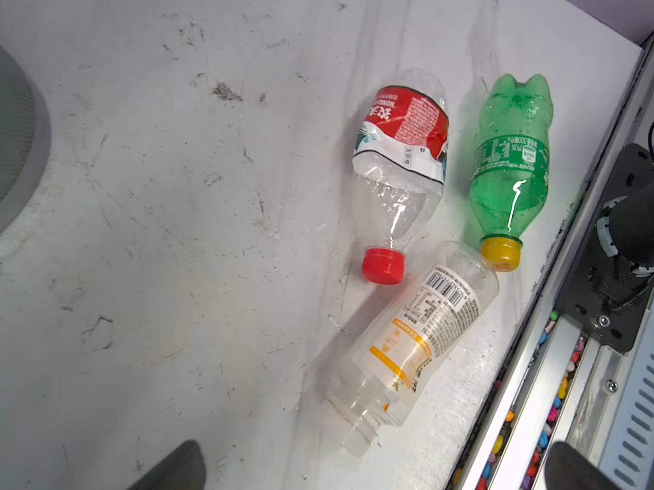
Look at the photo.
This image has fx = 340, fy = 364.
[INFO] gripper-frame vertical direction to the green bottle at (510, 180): up
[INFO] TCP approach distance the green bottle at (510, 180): 20.0 centimeters
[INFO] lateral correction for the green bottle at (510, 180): right
